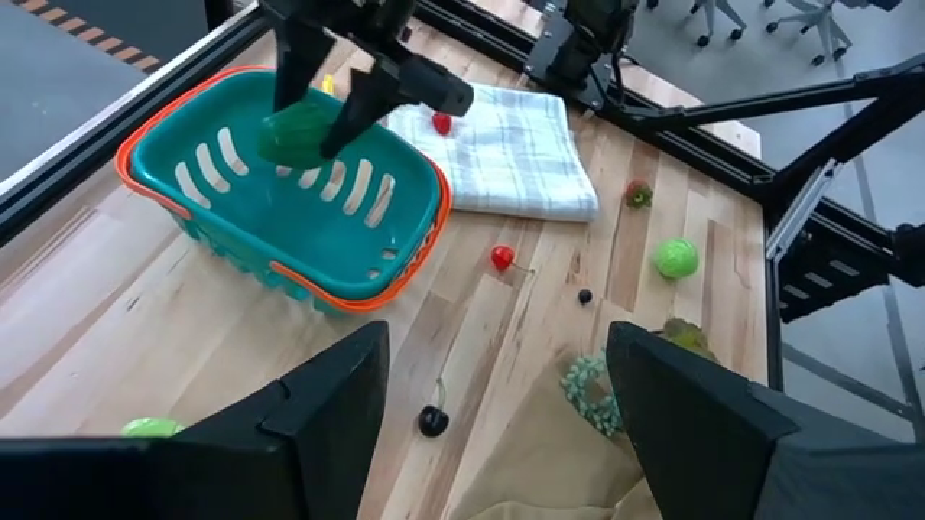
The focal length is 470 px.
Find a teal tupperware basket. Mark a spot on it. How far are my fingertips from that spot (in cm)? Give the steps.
Where the fingertips would meet: at (509, 346), depth ≈ 11.0 cm
Teal tupperware basket: at (328, 228), depth ≈ 46.5 cm
Forward = object depth − fingertip depth = 46.5 − 11.0 = 35.5 cm
Right of the fingertips ≈ -14.6 cm
Down from the fingertips ≈ -5.4 cm
Total distance = √(forward² + right² + down²) = √(35.5² + (-14.6)² + (-5.4)²) = 38.8 cm
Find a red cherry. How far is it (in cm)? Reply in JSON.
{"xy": [441, 127], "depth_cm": 55.3}
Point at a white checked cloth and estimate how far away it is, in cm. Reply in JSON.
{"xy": [506, 156], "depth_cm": 56.5}
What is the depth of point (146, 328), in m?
0.373
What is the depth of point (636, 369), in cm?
9.2
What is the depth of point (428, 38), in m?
0.676
